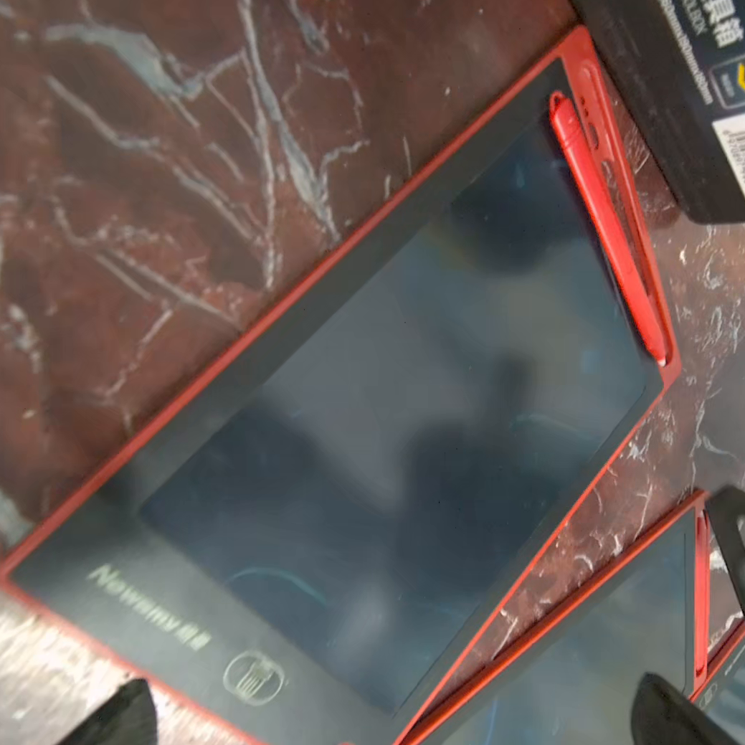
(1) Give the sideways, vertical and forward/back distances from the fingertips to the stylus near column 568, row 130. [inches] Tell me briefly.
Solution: It needs 2 in to the right, 4 in up and 5 in forward.
